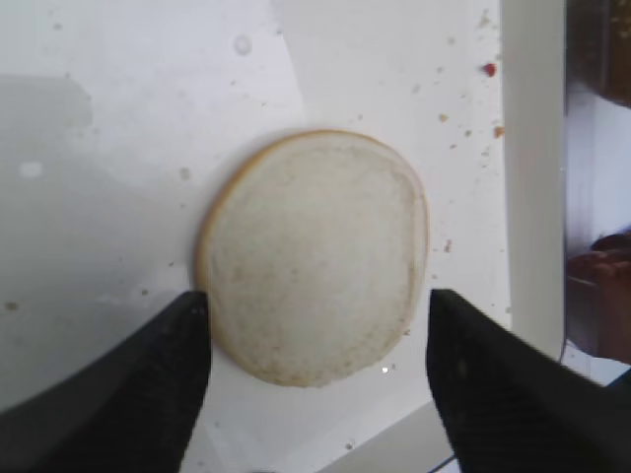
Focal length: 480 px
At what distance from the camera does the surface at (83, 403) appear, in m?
0.070 m.
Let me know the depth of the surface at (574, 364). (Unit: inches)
11.5 in.
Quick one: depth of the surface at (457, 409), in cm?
10.0 cm.
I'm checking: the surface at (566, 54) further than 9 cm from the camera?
Yes.
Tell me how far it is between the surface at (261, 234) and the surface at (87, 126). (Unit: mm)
60 mm.
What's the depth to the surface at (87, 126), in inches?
5.3 in.
